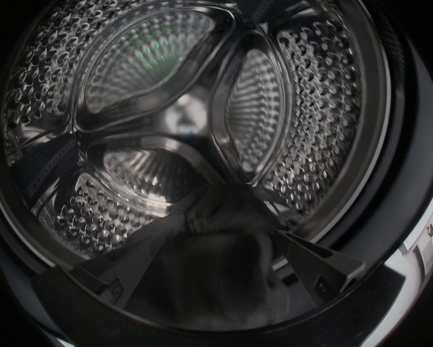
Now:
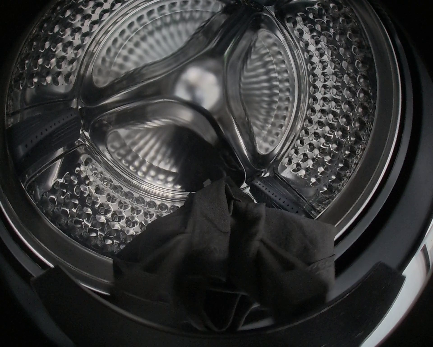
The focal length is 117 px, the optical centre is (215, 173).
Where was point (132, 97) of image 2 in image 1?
[126, 127]
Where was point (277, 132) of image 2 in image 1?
[262, 149]
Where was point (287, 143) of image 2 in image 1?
[271, 160]
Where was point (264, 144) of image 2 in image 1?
[249, 160]
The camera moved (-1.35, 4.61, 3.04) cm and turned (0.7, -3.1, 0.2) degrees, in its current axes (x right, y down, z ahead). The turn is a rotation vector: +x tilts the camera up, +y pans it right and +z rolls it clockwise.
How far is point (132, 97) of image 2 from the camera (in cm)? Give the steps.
Same point in image 1: (126, 127)
Lens distortion: too large to triangulate
Depth: about 15.2 cm
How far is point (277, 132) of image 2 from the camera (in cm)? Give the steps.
Same point in image 1: (262, 149)
Lens distortion: too large to triangulate
Depth: about 25.9 cm
